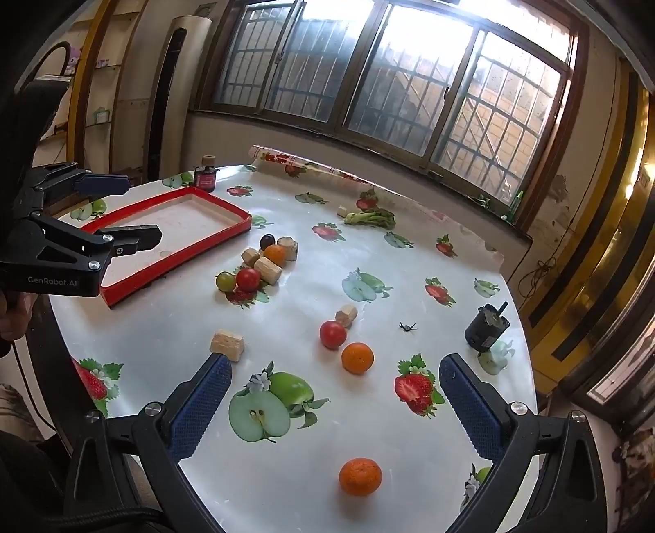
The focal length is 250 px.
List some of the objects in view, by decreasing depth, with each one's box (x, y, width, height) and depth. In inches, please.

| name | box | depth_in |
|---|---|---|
| green leafy vegetable | [344, 208, 51, 22] | 25.4 |
| small dark bottle | [193, 155, 24, 38] | 20.1 |
| red rectangular tray | [82, 187, 170, 120] | 18.6 |
| beige food chunk | [277, 237, 21, 24] | 15.8 |
| orange tangerine | [263, 244, 23, 23] | 14.7 |
| beige food chunk | [241, 248, 19, 19] | 14.2 |
| black cup | [464, 304, 46, 48] | 13.9 |
| beige food chunk | [253, 257, 29, 28] | 13.6 |
| beige food chunk | [335, 304, 22, 24] | 12.8 |
| red tomato | [235, 268, 26, 24] | 12.6 |
| green grape | [215, 271, 21, 22] | 12.1 |
| red tomato | [319, 321, 28, 28] | 11.4 |
| orange tangerine | [341, 342, 33, 32] | 10.6 |
| beige food chunk | [210, 330, 34, 32] | 9.1 |
| orange tangerine | [339, 458, 43, 38] | 6.2 |

